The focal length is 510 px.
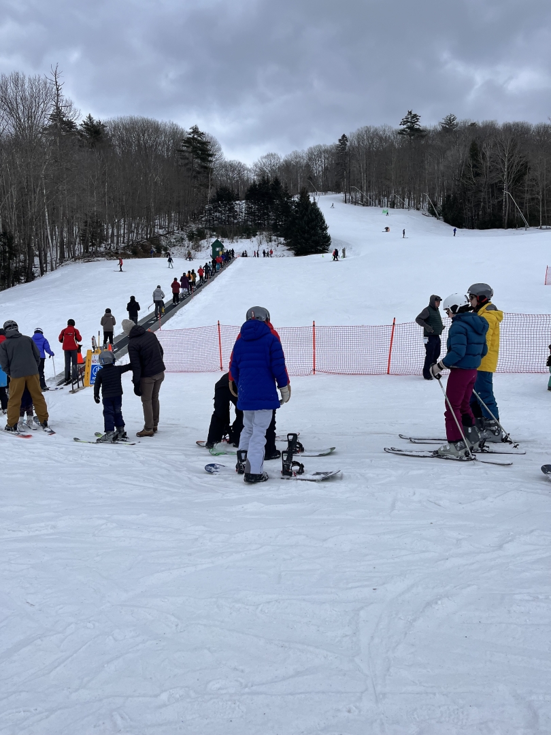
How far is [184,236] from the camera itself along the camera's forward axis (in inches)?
2431

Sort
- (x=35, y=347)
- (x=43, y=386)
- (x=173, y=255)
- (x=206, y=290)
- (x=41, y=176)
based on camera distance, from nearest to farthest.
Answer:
(x=35, y=347)
(x=43, y=386)
(x=206, y=290)
(x=41, y=176)
(x=173, y=255)

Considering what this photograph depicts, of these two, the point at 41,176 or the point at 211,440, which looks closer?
the point at 211,440

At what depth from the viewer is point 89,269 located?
3725cm

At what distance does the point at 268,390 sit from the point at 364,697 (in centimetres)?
303

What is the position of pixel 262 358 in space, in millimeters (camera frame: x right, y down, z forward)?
(-128, -89, 4910)

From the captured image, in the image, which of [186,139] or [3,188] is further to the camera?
[186,139]

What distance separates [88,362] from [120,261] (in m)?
24.3

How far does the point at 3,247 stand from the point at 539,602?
40.4 m

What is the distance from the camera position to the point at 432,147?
7988cm

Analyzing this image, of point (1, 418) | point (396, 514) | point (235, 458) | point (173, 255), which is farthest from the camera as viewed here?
point (173, 255)

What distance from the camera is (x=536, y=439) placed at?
6.47 m

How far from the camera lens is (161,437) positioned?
7.75 metres

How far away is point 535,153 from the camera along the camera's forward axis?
6106 cm

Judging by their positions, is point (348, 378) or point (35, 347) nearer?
point (35, 347)

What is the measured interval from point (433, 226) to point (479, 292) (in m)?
60.0

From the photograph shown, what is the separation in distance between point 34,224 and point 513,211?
171ft

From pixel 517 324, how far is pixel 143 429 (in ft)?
40.5

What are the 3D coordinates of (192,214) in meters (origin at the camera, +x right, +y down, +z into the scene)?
(-11.64, -21.60, 71.50)

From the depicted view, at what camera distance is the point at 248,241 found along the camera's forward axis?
199 ft

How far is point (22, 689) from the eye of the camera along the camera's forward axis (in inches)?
87.4

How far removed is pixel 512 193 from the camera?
60.8 m

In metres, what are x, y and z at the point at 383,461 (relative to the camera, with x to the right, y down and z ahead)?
(1.19, 1.03, 5.59)
